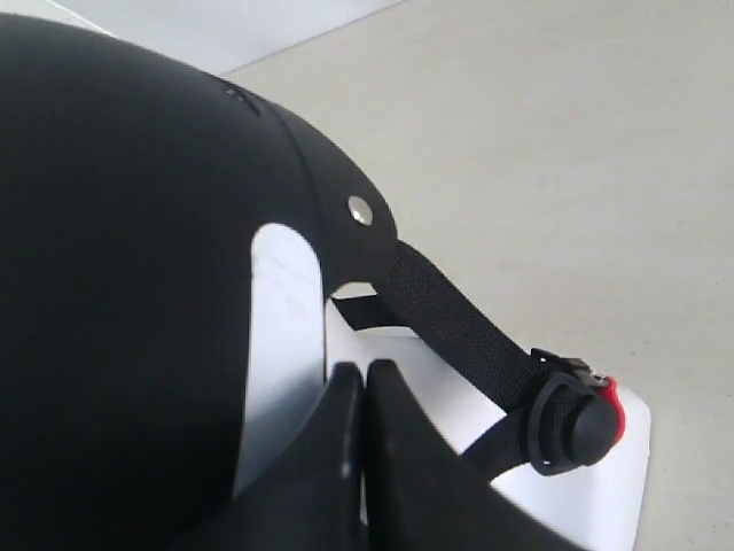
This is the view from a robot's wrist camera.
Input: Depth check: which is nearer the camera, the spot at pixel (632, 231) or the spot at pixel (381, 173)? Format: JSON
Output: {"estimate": "spot at pixel (632, 231)"}
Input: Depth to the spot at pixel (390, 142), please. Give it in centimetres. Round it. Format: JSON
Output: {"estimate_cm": 56}
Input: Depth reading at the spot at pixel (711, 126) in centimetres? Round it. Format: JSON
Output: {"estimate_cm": 34}
